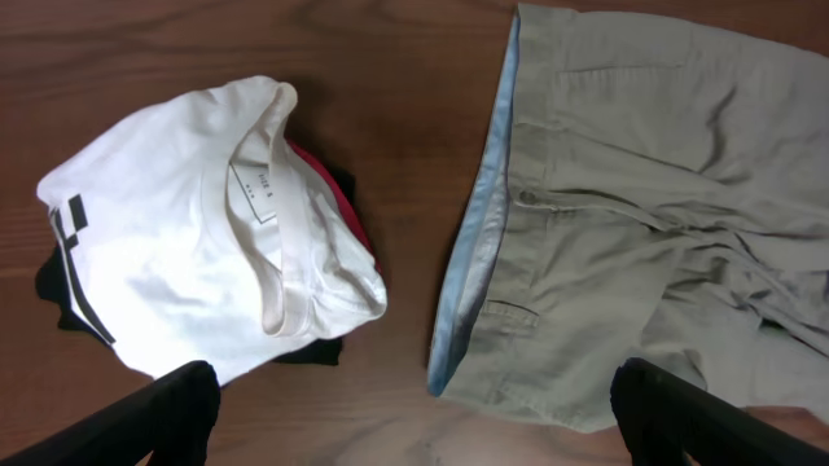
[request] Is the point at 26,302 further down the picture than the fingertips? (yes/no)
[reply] no
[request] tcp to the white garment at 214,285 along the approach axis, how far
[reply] 16.8 cm
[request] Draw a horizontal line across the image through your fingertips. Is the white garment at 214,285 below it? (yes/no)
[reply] no
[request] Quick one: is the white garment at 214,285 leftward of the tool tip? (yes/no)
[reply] yes
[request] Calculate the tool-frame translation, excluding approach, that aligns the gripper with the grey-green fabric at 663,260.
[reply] right 24.7 cm; down 13.6 cm
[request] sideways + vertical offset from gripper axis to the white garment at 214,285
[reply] left 13.7 cm; down 8.4 cm
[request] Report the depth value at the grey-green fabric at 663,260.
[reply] 41.8 cm
